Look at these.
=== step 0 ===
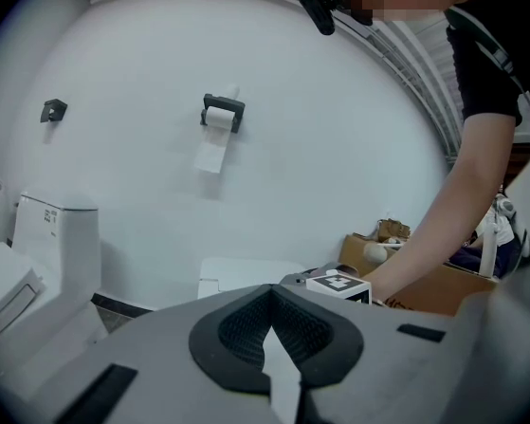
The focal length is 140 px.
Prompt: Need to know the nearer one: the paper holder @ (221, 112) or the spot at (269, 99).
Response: paper holder @ (221, 112)

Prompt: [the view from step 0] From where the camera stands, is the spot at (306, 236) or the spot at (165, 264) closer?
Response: spot at (165, 264)

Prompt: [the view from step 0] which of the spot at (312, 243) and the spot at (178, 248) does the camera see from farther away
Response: spot at (312, 243)

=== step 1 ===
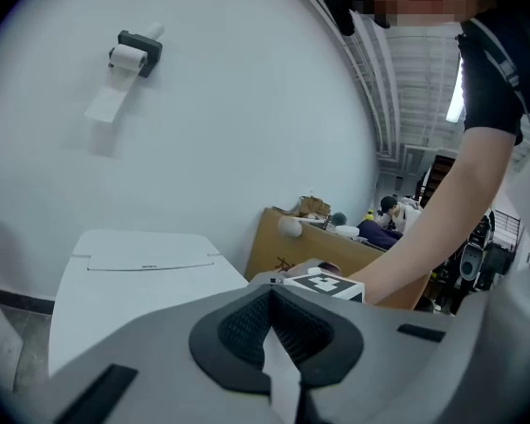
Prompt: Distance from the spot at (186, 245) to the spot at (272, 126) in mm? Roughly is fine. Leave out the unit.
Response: 692

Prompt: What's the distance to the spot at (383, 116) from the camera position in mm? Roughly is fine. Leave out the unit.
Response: 1721

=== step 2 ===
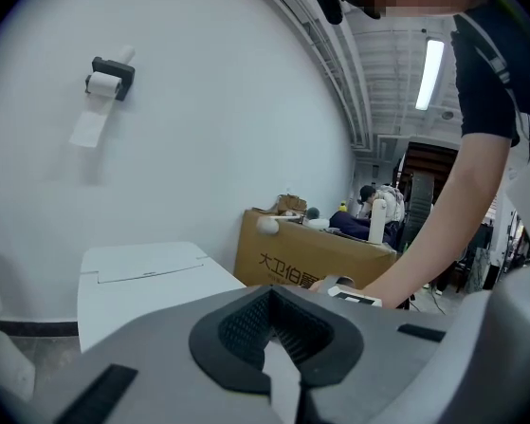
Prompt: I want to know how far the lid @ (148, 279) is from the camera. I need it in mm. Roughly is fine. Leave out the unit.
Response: 272

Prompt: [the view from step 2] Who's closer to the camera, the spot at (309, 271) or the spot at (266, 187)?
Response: spot at (309, 271)

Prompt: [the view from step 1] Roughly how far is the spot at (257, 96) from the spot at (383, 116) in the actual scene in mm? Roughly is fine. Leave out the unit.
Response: 2573

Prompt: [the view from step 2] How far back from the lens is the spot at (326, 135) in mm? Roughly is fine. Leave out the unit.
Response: 1658

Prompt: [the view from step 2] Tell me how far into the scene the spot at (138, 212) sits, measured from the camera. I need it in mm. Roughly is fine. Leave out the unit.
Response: 456

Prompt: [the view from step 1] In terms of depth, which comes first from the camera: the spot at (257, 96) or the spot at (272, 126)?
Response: spot at (257, 96)

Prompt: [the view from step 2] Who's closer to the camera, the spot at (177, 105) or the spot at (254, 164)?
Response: spot at (177, 105)

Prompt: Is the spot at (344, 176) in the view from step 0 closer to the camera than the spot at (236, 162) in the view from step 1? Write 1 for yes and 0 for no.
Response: 0

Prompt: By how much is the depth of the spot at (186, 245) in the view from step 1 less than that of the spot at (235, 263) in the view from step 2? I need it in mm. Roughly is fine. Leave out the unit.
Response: 478

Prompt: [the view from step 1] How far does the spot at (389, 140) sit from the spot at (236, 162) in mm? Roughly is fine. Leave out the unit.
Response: 3419

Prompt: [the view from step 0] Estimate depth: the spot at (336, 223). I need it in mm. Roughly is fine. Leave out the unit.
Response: 740

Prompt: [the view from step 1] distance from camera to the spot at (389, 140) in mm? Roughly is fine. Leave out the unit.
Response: 2232

